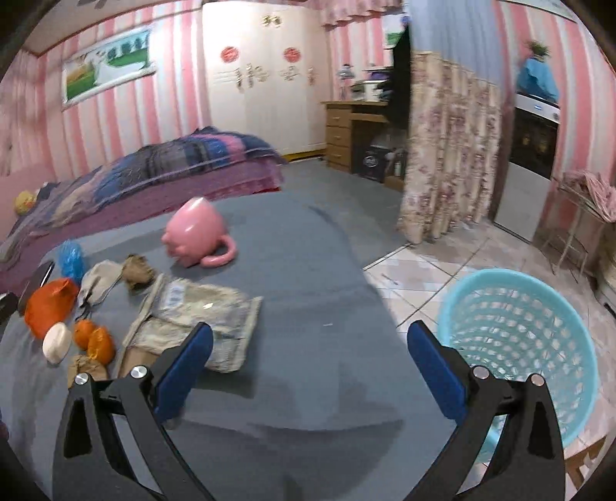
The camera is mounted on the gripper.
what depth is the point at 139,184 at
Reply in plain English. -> Estimated at 88.5 cm.
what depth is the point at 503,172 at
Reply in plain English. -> Estimated at 118.8 cm.
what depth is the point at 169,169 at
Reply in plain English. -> Estimated at 95.6 cm.
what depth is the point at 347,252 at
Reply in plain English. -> Estimated at 31.1 cm.
